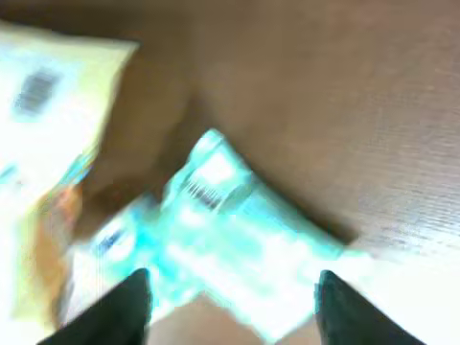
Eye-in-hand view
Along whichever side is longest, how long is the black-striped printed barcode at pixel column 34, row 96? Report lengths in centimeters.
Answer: 2.6 cm
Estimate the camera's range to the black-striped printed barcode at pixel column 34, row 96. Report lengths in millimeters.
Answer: 160 mm
